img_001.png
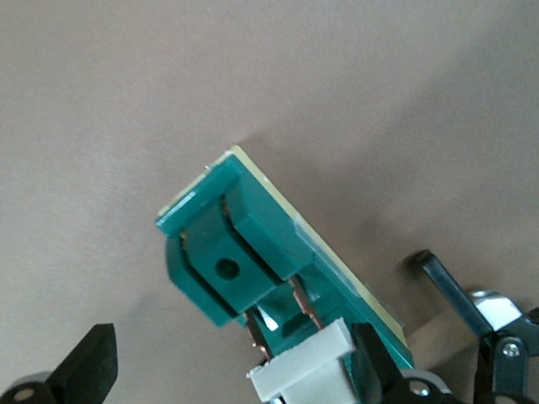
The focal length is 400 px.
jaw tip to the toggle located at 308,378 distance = 4 centimetres.
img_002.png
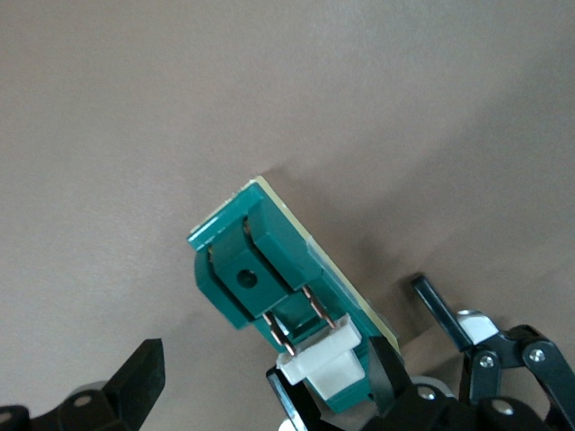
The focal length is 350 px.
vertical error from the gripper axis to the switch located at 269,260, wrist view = Up: 4 centimetres.
